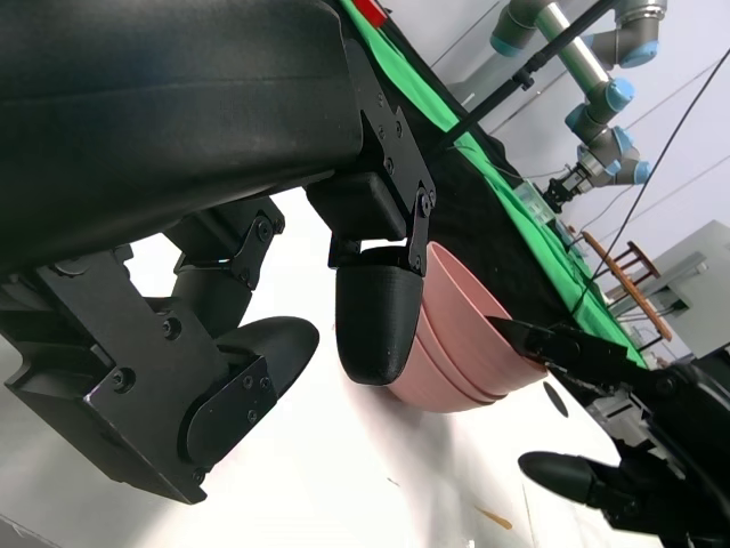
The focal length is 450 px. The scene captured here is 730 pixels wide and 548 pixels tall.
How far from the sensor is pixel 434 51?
200.0cm

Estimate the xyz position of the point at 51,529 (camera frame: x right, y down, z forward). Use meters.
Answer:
(-0.092, 0.074, 0.129)

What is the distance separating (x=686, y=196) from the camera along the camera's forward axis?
2.17 meters

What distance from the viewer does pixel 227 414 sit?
3.72 inches

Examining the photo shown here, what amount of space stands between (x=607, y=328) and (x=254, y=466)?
1.09 m

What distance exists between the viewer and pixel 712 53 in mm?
1948

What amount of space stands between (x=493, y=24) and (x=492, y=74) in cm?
34.2

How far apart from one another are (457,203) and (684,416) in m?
0.75

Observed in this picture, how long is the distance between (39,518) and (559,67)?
2.24 metres

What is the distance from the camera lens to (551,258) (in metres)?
1.02

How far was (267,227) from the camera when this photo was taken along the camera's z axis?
0.15 metres

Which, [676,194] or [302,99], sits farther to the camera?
[676,194]

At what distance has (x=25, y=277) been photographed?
63 millimetres

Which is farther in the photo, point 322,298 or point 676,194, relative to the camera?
point 676,194

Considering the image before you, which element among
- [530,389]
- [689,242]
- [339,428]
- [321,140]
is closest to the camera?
[321,140]

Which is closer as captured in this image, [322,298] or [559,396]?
[322,298]

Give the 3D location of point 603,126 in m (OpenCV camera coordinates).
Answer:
(0.671, -0.426, 1.296)

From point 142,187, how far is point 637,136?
251.7 cm

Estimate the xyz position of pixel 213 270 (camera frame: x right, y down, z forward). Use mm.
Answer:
(-46, -1, 133)

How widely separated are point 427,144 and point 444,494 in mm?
724

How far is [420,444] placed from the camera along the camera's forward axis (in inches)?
12.14

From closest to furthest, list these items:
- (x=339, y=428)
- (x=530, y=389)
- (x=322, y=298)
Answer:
1. (x=339, y=428)
2. (x=322, y=298)
3. (x=530, y=389)

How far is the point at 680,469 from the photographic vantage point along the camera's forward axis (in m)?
0.23
